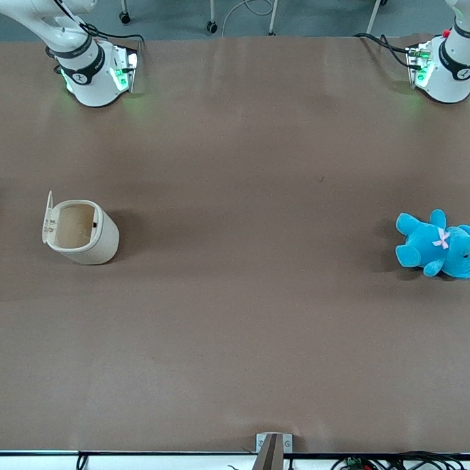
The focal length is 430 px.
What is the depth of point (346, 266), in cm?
110.4
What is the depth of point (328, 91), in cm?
128.7
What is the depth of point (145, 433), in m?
0.977
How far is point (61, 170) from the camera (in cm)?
122.2
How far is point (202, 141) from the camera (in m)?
1.243
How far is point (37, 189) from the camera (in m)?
1.203
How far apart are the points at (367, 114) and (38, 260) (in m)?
1.001
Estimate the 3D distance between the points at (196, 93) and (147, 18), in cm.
148.2
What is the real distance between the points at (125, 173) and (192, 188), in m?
0.200
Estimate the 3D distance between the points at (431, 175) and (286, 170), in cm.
40.1
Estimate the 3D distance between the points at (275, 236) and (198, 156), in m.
0.328
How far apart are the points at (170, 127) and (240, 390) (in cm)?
76.1
